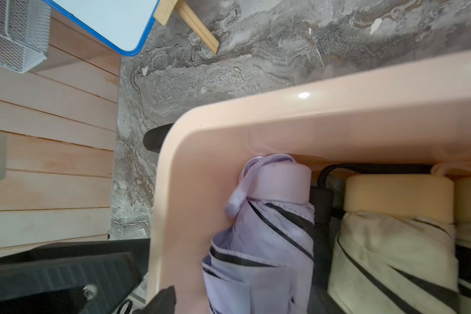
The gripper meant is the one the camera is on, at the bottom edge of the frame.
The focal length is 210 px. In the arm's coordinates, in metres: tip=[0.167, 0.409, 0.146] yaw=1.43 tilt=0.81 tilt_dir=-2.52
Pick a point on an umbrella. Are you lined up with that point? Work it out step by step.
Umbrella: at (258, 259)
Going straight down, the gripper lands at: (324, 248)
Error right in the image ≈ -0.008 m
Error up in the image ≈ 0.010 m (measured parallel to the ground, though from here the point appears below the landing spot)
Image right, in the arm's axes = (cos(yaw), sin(yaw)) = (cos(1.43), sin(1.43)) = (0.140, 0.990)
Image up, in the arm's axes = (-sin(yaw), cos(yaw)) = (-0.990, 0.140)
Move = error right · image right + error up · image up = -0.008 · (0.140, 0.990) + 0.010 · (-0.990, 0.140) = (-0.011, -0.007) m
New position = tip + move = (0.167, 0.409) + (-0.011, -0.007) = (0.156, 0.402) m
Length of the move = √((-0.011)² + (-0.007)²) = 0.013 m
Lined up (within 0.02 m)? 0.013 < 0.02, so yes
